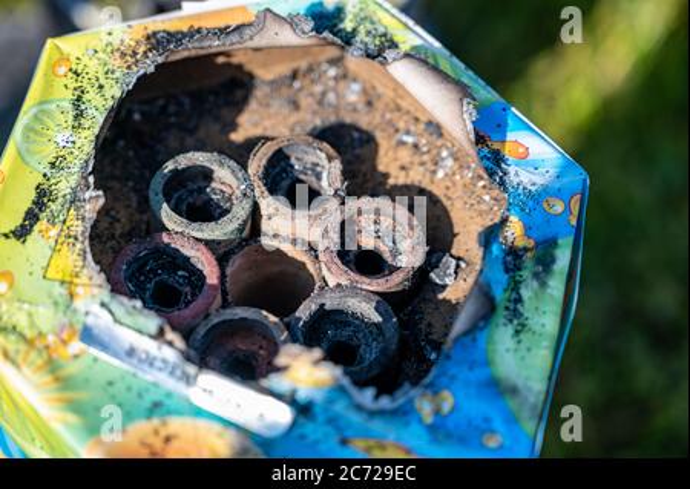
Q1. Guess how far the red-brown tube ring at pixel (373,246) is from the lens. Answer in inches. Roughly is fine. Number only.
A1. 12

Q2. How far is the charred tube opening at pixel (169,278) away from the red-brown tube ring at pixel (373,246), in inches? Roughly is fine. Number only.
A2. 2

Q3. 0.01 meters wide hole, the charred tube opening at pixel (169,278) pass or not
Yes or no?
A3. no

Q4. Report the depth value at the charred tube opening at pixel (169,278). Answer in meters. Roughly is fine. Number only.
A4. 0.30

